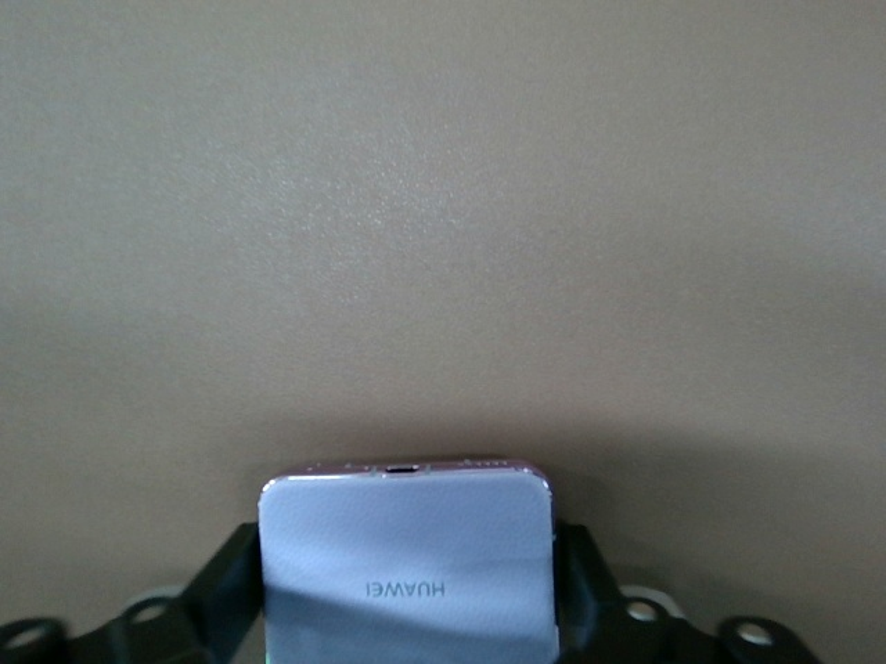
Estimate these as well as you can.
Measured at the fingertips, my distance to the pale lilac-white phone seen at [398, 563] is 37 millimeters.
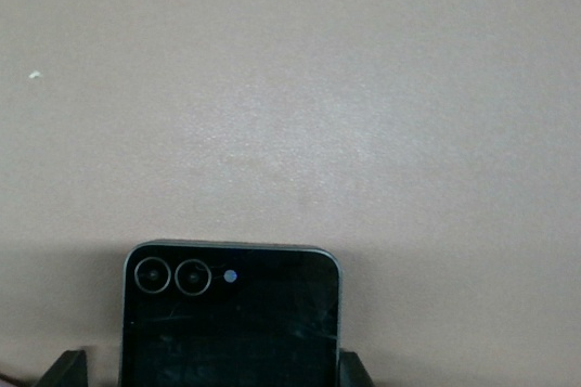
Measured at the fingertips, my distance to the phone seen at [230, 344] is 33 millimeters.
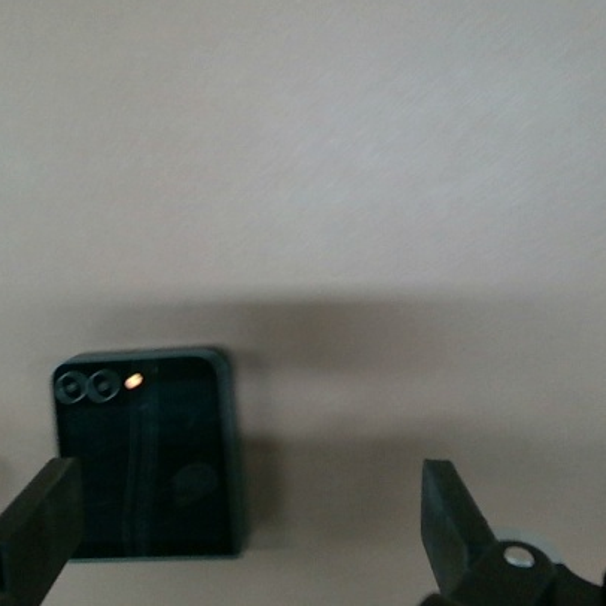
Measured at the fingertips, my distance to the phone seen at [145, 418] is 69 millimeters.
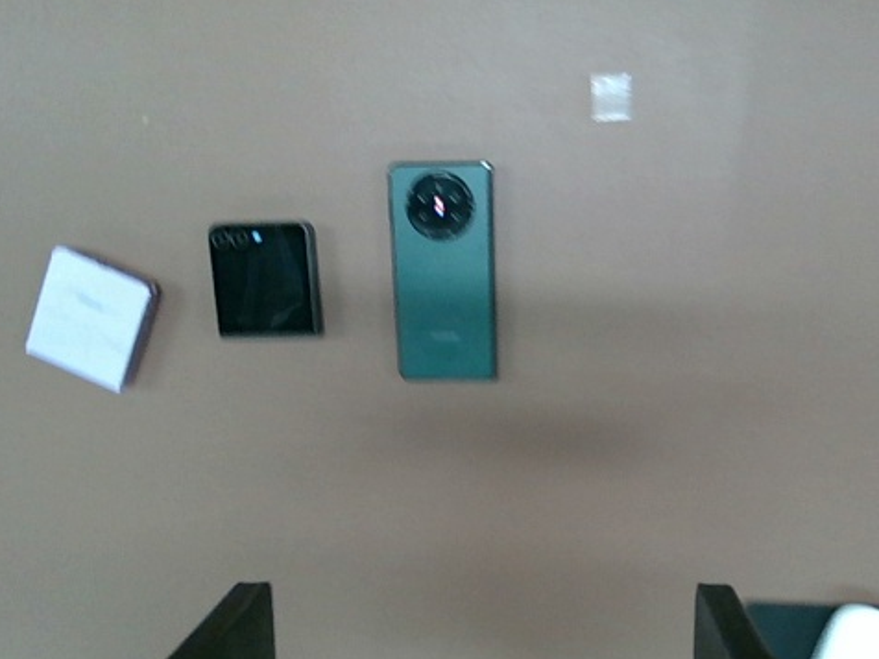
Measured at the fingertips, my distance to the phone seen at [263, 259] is 403 millimeters.
